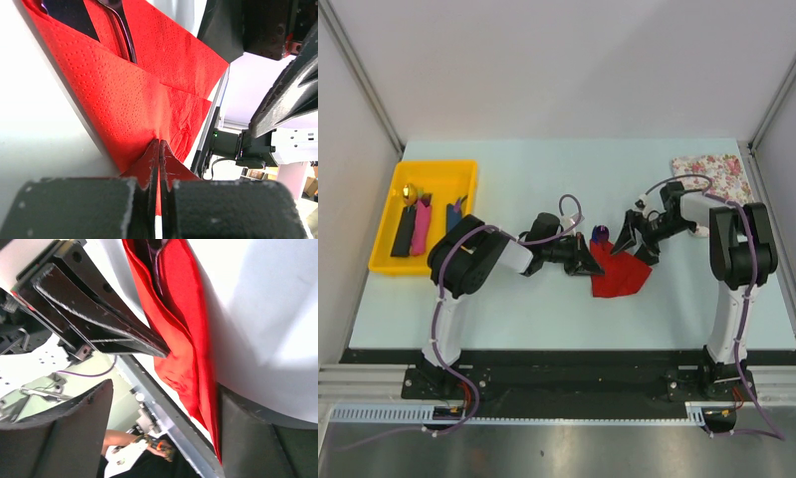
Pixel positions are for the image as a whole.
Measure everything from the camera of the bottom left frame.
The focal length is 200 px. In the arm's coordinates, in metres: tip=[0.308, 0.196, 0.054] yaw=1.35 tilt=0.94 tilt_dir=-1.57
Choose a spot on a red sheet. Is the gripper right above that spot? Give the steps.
Red sheet: pixel (180, 329)
Going straight down, the gripper lands at: (189, 360)
Gap right in the picture ≈ -0.016 m
Gap up in the picture ≈ 0.025 m
Picture right, in the arm's axes = (cos(yaw), sin(yaw)) = (cos(1.35), sin(1.35)) = (0.219, 0.976)
Picture up, in the arm's axes = (-sin(yaw), cos(yaw)) = (-0.976, 0.219)
Move = gap right × picture right + gap up × picture up = -0.016 × (0.219, 0.976) + 0.025 × (-0.976, 0.219) = (-0.028, -0.010) m
New position = tip + move = (0.308, 0.196) + (-0.028, -0.010) = (0.280, 0.186) m
Distance to move = √((-0.028)² + (-0.010)²) = 0.030 m
Lined up (within 0.02 m)? 0.030 ≥ 0.02, so no
